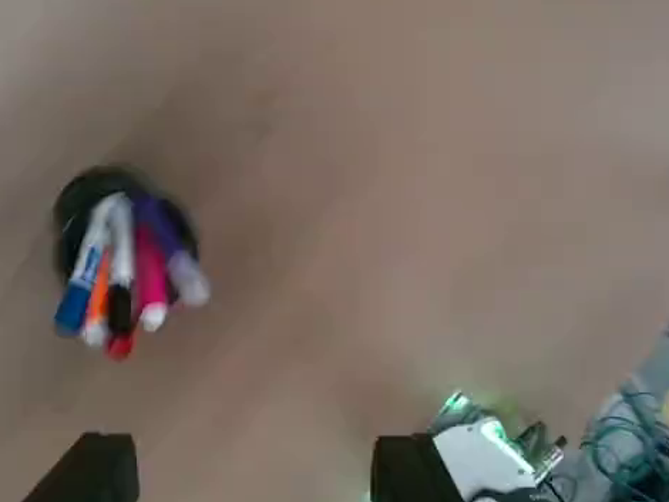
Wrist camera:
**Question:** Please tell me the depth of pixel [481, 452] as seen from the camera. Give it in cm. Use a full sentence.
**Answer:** From the viewpoint of this photo, pixel [481, 452] is 64.4 cm away.

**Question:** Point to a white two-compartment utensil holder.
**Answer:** I can't spot any white two-compartment utensil holder.

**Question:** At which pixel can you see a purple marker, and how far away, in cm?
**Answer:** [167, 243], 36.2 cm

